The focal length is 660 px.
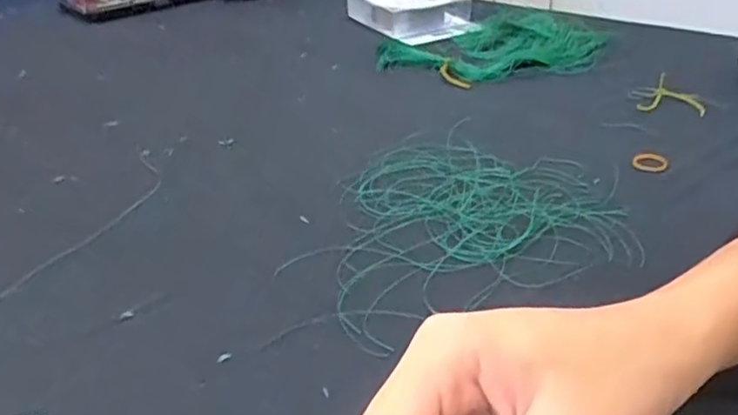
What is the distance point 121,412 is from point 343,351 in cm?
8.3

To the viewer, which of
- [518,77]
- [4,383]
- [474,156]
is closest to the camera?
[4,383]

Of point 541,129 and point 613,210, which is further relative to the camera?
point 541,129

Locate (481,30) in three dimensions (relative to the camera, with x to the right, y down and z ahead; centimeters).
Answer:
(10.0, -15.6, 57.8)

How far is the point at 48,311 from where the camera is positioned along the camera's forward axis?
0.299m

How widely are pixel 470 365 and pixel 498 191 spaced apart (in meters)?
0.196

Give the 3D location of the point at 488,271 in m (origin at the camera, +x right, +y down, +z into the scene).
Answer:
(0.057, 0.030, 0.305)

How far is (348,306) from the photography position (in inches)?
11.34

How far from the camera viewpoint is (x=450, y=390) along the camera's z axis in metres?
0.173

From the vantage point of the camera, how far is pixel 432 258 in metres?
0.318

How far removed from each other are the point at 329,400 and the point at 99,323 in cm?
11.3

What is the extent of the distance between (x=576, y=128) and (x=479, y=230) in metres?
0.142

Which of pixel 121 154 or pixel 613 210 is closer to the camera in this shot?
pixel 613 210

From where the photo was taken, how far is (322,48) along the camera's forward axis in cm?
56.5

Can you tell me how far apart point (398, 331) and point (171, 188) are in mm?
184

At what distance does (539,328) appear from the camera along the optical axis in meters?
0.185

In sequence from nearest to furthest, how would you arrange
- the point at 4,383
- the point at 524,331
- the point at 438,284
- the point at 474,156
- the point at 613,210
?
the point at 524,331
the point at 4,383
the point at 438,284
the point at 613,210
the point at 474,156

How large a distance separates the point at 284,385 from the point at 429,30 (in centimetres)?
42.0

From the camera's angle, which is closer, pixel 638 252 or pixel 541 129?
pixel 638 252

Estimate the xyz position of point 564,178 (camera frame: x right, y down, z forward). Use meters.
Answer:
(0.112, -0.017, 0.367)

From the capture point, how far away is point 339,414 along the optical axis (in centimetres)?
23.8

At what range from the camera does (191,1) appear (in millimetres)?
667

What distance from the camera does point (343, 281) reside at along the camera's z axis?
0.305 m
